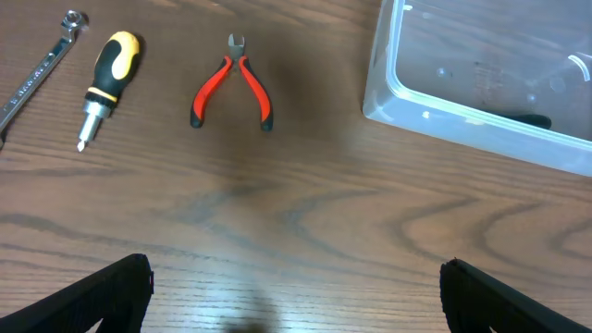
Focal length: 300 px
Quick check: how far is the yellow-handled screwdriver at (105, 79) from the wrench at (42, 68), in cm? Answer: Roughly 7.1 centimeters.
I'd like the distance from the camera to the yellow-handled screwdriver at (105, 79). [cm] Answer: Estimated at 27.3 centimeters.
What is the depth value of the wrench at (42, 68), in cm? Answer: I'd estimate 28.5 centimeters.
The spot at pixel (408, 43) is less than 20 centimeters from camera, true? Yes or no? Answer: no
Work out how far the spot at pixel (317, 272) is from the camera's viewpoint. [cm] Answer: It's 29.6 centimeters away.
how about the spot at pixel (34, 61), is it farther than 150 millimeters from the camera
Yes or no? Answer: yes
